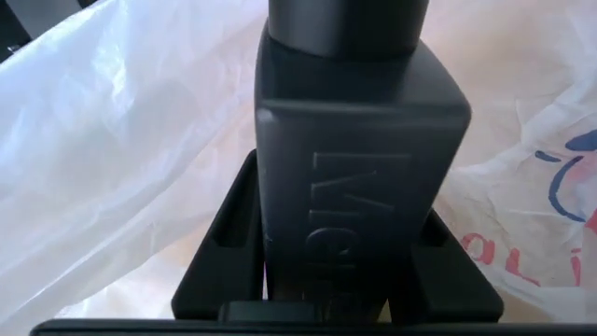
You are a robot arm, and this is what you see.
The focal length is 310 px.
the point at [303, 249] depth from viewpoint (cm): 7
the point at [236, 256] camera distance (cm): 7
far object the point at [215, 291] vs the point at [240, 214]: point at [240, 214]
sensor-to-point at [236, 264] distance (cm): 7
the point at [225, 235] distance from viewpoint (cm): 8
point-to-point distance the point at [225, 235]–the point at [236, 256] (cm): 1
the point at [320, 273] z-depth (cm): 8
